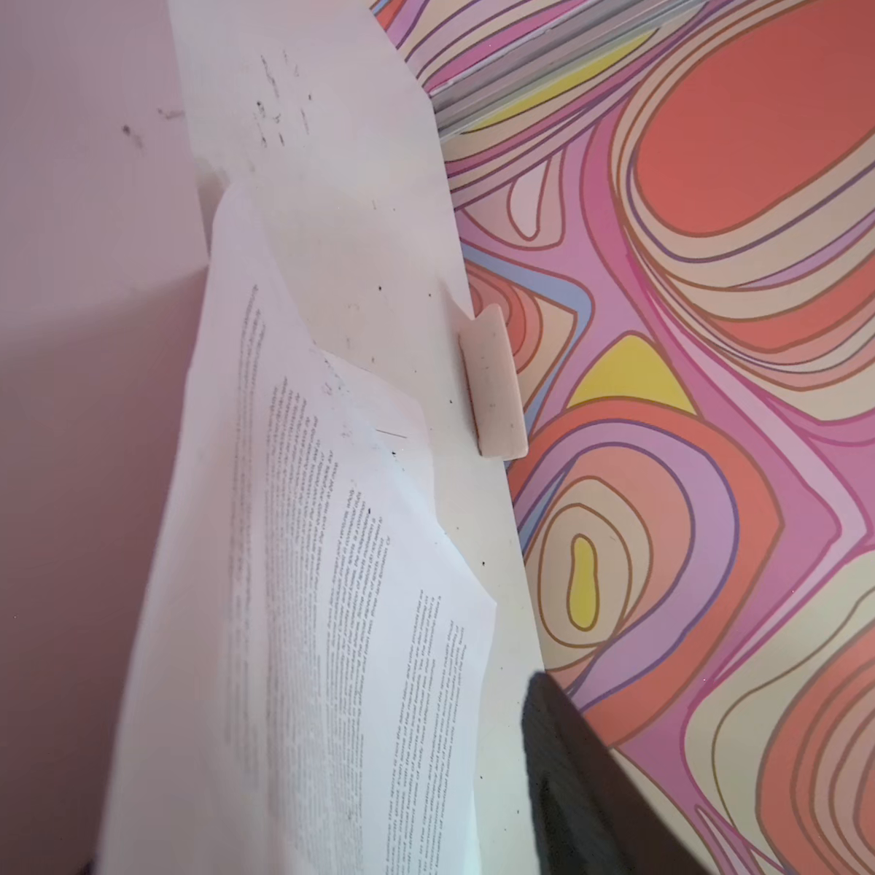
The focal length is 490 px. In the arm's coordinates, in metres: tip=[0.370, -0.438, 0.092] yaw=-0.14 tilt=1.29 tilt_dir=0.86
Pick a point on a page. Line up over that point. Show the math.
Page: at (300, 724)
Going straight down, the gripper lands at: (135, 712)
Error right in the picture: about 0.065 m
Error up in the picture: about -0.005 m
Picture right, in the arm's axes = (cos(yaw), sin(yaw)) = (cos(-0.14), sin(-0.14)) = (0.990, -0.140)
Picture up, in the arm's axes = (-sin(yaw), cos(yaw)) = (0.140, 0.990)
Move = error right * picture right + error up * picture up = 0.065 * (0.990, -0.140) + (-0.005) * (0.140, 0.990) = (0.064, -0.014) m
Target = tip + move = (0.370, -0.438) + (0.064, -0.014) = (0.434, -0.452) m
Distance to move = sqrt(0.064^2 + (-0.014)^2) = 0.066 m
Already lined up (within 0.02 m)? 0.066 >= 0.02, so no
